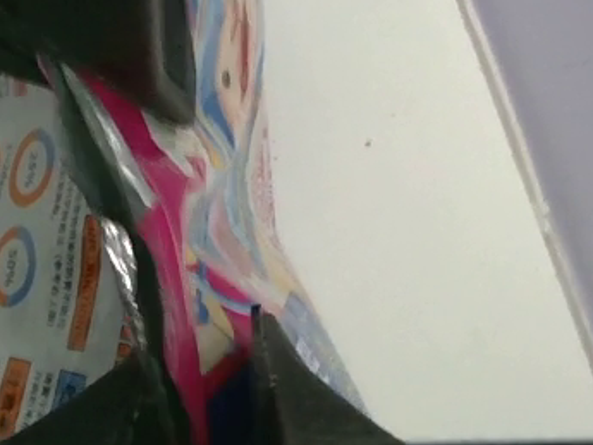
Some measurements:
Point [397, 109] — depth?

~50.5 cm.

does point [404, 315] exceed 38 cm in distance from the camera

Yes.

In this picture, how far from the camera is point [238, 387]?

~13.3 cm.

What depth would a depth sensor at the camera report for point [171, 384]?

~10.5 cm.

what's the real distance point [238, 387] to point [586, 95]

~46.6 cm.

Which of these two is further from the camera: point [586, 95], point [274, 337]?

Point [586, 95].

